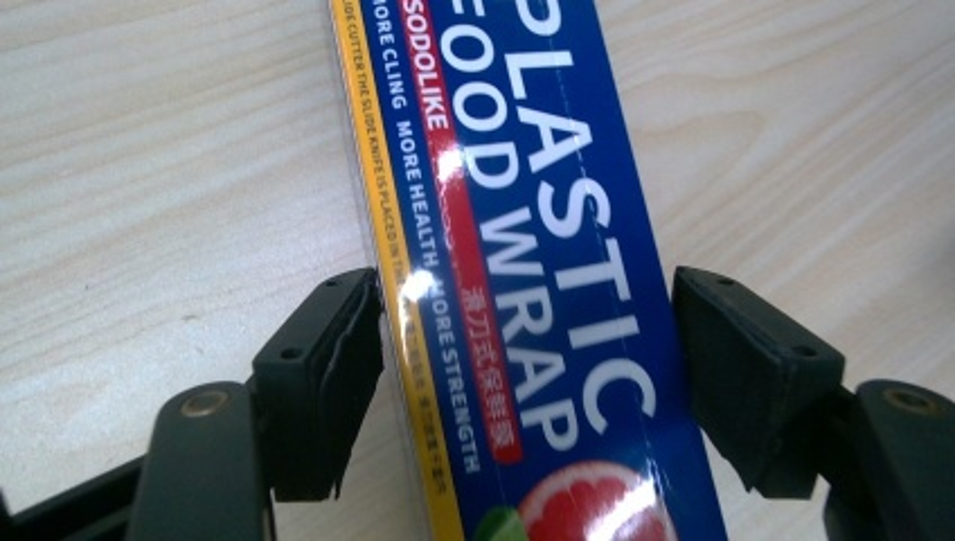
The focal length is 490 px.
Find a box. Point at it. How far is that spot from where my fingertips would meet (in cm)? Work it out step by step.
Where the fingertips would meet: at (519, 303), depth ≈ 11.4 cm
Box: at (555, 433), depth ≈ 8.1 cm
Ahead = object depth − fingertip depth = 8.1 − 11.4 = -3.3 cm
Right of the fingertips ≈ 0.3 cm
Down from the fingertips ≈ 2.0 cm
Straight-line distance = √(ahead² + right² + down²) = √((-3.3)² + 0.3² + 2.0²) = 3.9 cm
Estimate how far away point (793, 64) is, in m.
0.172
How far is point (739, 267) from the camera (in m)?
0.156
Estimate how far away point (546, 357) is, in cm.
8.4
